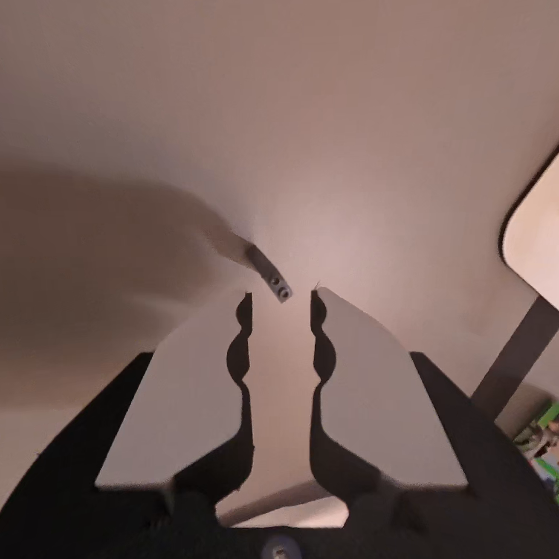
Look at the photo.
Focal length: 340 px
distance from camera to the spot at (x=137, y=300)?
A) 1.7 inches
B) 4.6 inches
C) 7.5 inches
D) 2.8 inches
C) 7.5 inches
Checking: how far is the spot at (x=523, y=39) from my camera right now?
A) 8.1 inches
B) 0.8 inches
C) 3.8 inches
D) 1.7 inches
A) 8.1 inches
Roughly how far is the spot at (x=403, y=448) from the spot at (x=357, y=67) in the actual scene?
A) 15.5 inches
B) 33.0 inches
C) 7.3 inches
C) 7.3 inches
The spot at (x=407, y=129) closer than 10 inches to the lens?
A) No
B) Yes
B) Yes
What distance is the spot at (x=465, y=28) from the camera at?
A) 7.7 inches
B) 4.3 inches
A) 7.7 inches
